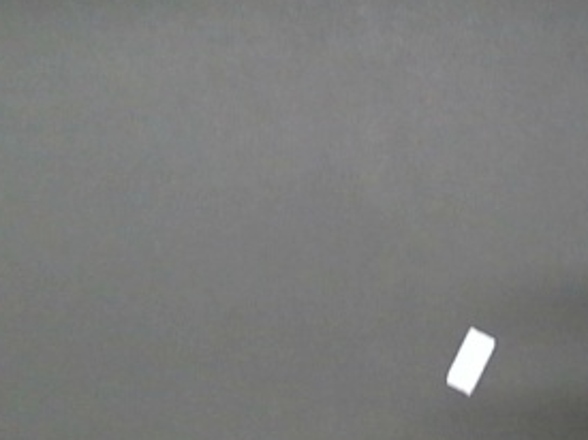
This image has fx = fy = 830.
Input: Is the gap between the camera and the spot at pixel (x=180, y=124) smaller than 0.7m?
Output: Yes
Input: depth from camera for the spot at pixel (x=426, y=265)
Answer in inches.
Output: ~19.4in
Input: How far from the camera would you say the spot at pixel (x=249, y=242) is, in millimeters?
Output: ~522mm
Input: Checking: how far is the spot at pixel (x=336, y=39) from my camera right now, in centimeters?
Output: ~49.5cm
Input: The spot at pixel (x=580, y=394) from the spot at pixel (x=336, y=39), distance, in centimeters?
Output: ~25.7cm
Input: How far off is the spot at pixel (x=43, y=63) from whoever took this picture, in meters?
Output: ~0.545m
